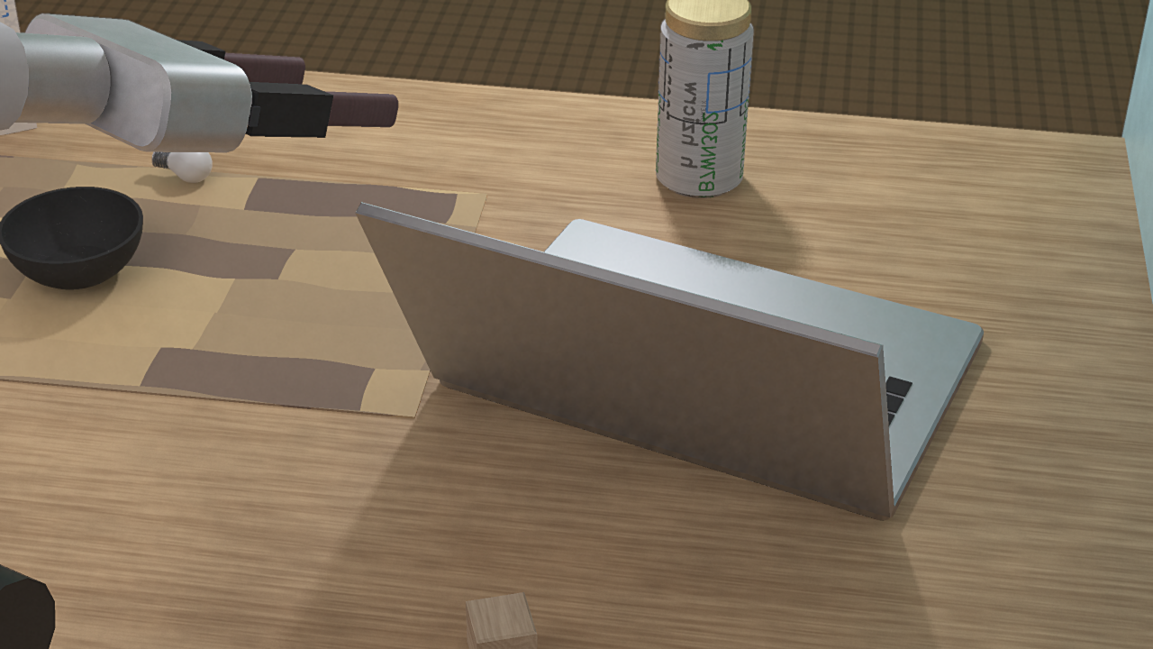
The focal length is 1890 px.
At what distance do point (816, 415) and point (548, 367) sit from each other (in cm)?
18.2

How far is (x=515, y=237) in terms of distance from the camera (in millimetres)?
1407

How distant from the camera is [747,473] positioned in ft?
3.86

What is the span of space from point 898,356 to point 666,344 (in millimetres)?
260

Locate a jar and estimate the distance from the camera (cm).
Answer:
(703, 95), 139.6 cm

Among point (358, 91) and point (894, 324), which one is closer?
point (894, 324)

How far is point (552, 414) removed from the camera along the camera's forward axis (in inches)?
48.19

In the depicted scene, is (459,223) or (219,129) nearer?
(219,129)

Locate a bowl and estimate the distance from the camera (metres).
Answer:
(72, 235), 1.383 metres

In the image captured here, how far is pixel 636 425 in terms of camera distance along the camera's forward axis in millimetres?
1184

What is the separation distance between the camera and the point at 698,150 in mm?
1423

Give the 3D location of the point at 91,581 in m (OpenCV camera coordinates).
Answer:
(-0.284, 0.151, 1.104)

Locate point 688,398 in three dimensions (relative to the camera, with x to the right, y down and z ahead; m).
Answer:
(0.067, 0.044, 1.120)

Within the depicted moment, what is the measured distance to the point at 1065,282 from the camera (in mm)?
1366

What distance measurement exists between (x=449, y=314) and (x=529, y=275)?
0.11 m

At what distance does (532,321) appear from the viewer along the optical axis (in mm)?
1118

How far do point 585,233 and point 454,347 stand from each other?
226 millimetres

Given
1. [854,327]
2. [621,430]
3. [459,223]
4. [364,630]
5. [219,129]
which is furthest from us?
[459,223]

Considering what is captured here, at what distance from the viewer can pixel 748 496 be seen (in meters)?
1.17
